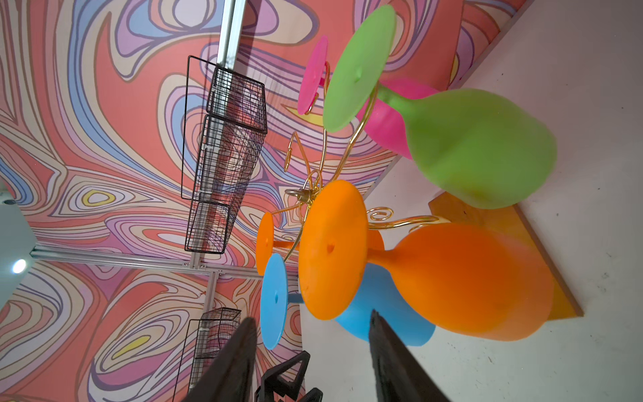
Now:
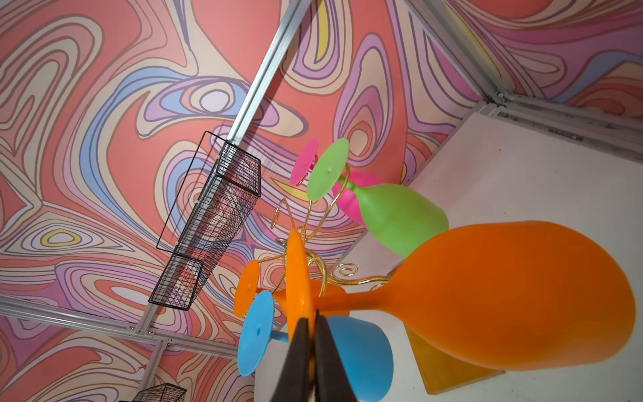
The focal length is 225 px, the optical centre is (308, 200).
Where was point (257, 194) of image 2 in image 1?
[264, 131]
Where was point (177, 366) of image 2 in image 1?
[231, 290]
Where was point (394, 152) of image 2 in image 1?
[441, 40]
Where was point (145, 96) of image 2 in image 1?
[109, 22]
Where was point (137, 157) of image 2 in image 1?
[131, 104]
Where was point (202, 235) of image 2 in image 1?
[222, 180]
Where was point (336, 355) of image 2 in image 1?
on the gripper
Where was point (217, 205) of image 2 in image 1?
[229, 146]
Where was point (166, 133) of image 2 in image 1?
[150, 68]
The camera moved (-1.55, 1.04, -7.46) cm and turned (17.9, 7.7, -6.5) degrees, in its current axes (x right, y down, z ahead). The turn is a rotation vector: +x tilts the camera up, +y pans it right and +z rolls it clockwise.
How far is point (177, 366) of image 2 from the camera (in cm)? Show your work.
Same point in image 1: (231, 290)
Lens distortion: small, but non-square pixels can throw off triangulation
Estimated depth: about 83.4 cm
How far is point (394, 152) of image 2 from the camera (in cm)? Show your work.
Same point in image 1: (441, 40)
Lens distortion: small, but non-square pixels can throw off triangulation
Estimated depth: about 60.7 cm
